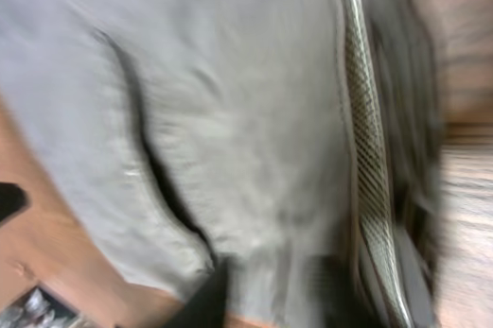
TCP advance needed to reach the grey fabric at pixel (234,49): 54 mm
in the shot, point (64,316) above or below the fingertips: below
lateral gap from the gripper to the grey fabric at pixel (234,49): left by 15 mm
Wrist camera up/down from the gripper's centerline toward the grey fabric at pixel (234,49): up
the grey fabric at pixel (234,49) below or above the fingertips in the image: above
